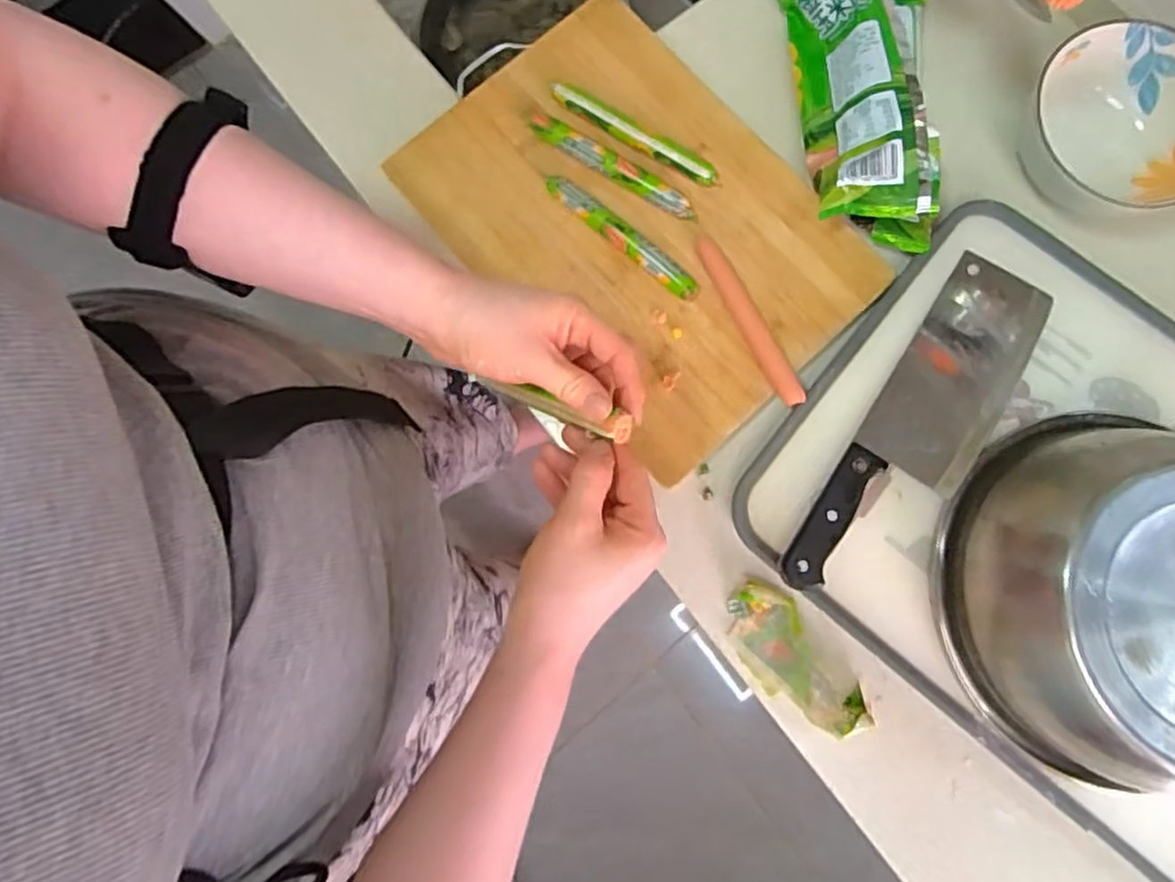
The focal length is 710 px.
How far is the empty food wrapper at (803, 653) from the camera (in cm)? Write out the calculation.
Opposite edges: (734, 587), (856, 732)
True span ≈ 13.6 cm
Apparent span = sqrt((856 - 734)^2 + (732 - 587)^2) = 189 px
Distance = focal length * true span / apparent span = 710 * 13.6 / 189 = 51.1 cm
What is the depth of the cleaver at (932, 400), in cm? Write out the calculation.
Opposite edges: (998, 266), (804, 590)
True span ≈ 28.3 cm
Apparent span = sqrt((998 - 804)^2 + (590 - 266)^2) = 378 px
Distance = focal length * true span / apparent span = 710 * 28.3 / 378 = 53.2 cm
